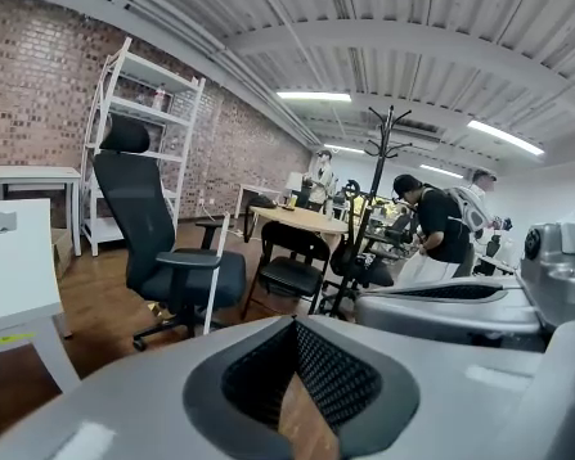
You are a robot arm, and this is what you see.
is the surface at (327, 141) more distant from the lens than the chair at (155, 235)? yes
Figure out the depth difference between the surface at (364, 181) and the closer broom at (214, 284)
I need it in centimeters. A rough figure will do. 467 cm
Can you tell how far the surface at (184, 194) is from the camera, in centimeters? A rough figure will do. 280 cm
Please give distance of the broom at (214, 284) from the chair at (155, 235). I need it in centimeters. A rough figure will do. 43 cm
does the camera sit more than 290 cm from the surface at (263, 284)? no
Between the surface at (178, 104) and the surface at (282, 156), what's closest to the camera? the surface at (178, 104)
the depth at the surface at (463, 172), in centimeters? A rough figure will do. 414 cm
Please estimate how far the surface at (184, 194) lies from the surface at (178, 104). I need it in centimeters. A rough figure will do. 133 cm
